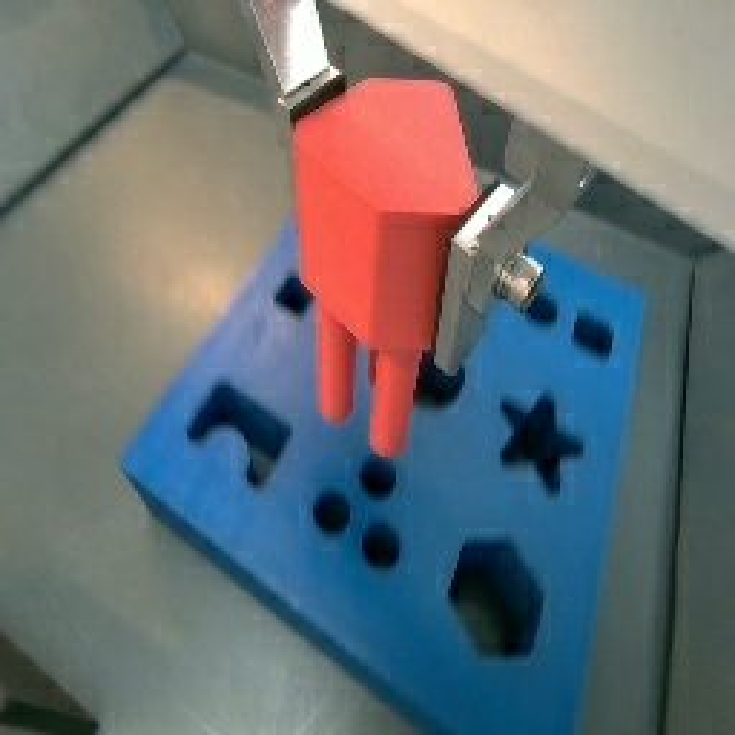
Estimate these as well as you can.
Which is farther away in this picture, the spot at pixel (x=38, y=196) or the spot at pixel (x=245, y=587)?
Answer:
the spot at pixel (x=38, y=196)
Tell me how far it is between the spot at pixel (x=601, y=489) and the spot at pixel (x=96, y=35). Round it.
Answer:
52 cm
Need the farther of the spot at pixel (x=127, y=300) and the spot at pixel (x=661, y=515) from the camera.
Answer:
the spot at pixel (x=127, y=300)
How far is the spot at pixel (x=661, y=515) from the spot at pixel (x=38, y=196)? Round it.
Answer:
51 cm
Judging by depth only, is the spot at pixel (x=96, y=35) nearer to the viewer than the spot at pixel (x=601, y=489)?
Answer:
nope
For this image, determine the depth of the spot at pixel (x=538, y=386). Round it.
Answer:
25 cm
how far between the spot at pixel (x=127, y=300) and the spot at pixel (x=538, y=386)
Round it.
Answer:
29 cm
